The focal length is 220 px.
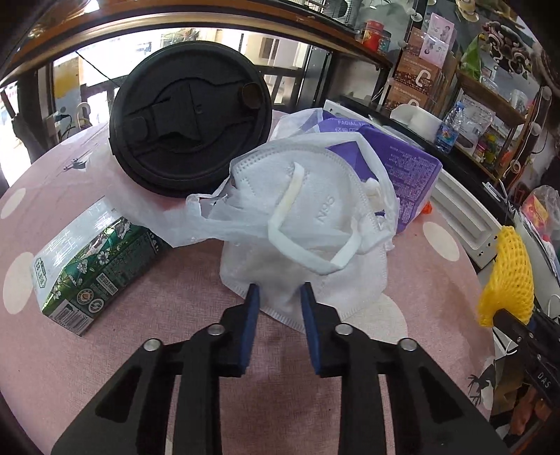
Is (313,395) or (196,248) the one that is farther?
(196,248)

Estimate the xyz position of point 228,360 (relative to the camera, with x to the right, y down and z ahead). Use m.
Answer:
(-0.018, 0.043, 0.064)

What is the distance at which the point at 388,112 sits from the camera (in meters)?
0.712

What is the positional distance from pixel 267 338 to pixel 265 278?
0.132 feet

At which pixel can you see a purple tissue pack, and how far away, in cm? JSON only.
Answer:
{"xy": [402, 168], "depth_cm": 16.7}

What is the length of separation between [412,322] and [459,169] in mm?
605

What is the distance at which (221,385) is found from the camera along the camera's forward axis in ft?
0.310

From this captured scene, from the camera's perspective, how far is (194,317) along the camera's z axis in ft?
0.388

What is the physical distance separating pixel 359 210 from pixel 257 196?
1.87 inches

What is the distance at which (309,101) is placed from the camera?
1.167 meters

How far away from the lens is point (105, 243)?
8.6 cm

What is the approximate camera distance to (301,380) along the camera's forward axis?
0.105 metres

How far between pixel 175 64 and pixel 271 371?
6.51 inches

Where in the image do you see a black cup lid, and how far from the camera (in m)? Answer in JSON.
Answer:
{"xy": [190, 118], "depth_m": 0.077}

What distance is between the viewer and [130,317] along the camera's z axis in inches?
4.15

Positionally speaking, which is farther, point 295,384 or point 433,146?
point 433,146

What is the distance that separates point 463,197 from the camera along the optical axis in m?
0.435

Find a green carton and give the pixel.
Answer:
[94, 265]

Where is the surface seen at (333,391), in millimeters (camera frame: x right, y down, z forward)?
(32, 94, 102)

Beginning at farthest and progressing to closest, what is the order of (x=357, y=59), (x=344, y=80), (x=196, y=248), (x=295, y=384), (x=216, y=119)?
(x=344, y=80) → (x=357, y=59) → (x=196, y=248) → (x=295, y=384) → (x=216, y=119)
